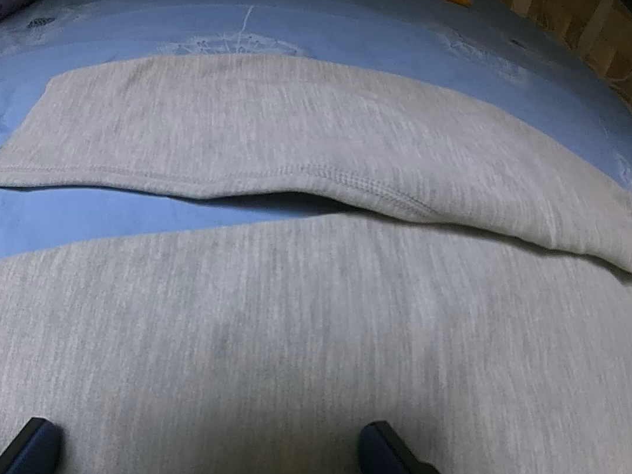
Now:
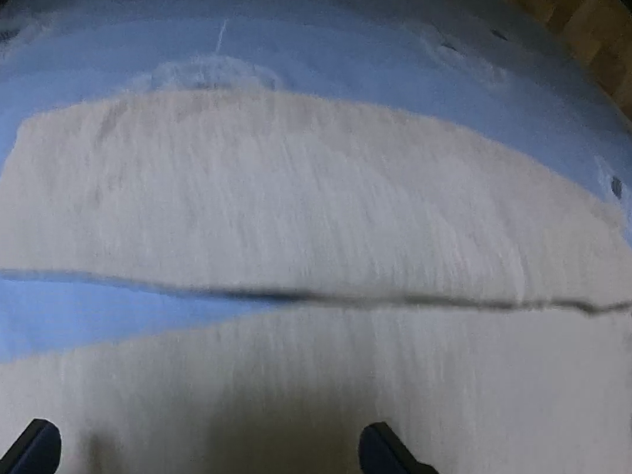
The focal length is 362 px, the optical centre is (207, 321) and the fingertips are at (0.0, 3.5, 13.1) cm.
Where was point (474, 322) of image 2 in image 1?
[509, 258]
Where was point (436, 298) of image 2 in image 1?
[466, 223]
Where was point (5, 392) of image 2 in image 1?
out of view
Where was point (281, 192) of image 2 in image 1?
[300, 125]
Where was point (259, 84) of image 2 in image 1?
[282, 53]
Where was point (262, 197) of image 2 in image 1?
[281, 128]
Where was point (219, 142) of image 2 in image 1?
[241, 91]
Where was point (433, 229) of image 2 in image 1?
[458, 160]
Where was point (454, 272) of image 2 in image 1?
[483, 194]
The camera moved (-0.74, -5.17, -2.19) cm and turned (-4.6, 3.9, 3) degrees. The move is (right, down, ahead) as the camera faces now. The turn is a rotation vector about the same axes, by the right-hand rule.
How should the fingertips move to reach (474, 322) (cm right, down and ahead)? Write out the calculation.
Same point in image 1: (509, 258)
Lens distortion: too large to triangulate
Estimated depth ≈ 15.7 cm
Right of the camera ≈ 14.5 cm
Down from the camera ≈ 0.0 cm
Offset = (right, down, depth) − fingertips = (14.5, 0.0, 15.7) − (0.0, 3.5, 13.1) = (14.5, -3.5, 2.6) cm
Would closing now pinch that exact spot? no
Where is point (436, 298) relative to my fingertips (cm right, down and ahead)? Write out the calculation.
Same point in image 1: (466, 223)
Lens distortion: too large to triangulate
Estimated depth ≈ 15.6 cm
Right of the camera ≈ 11.6 cm
Down from the camera ≈ -1.2 cm
Offset = (right, down, depth) − fingertips = (11.6, -1.2, 15.6) − (0.0, 3.5, 13.1) = (11.6, -4.7, 2.5) cm
Would closing now pinch that exact spot? no
